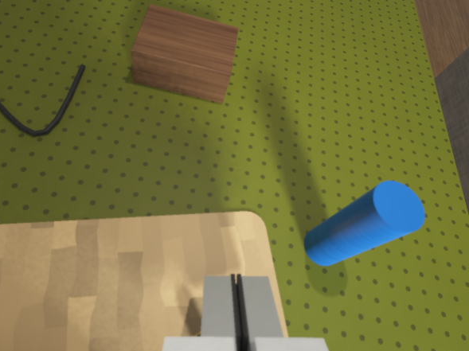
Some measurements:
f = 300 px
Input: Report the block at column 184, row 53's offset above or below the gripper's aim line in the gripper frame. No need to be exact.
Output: up 4 in
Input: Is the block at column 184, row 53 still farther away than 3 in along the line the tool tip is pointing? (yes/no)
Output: yes
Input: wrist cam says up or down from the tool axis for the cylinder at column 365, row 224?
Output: up
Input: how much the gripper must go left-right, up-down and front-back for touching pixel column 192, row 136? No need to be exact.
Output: left 1 in / up 2 in / forward 3 in
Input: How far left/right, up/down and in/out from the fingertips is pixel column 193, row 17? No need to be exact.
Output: left 1 in / up 5 in / forward 5 in
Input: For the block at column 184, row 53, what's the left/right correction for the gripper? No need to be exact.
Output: left 1 in
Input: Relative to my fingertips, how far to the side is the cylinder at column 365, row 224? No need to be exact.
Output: right 2 in
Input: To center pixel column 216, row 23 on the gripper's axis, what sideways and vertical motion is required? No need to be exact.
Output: left 0 in / up 5 in
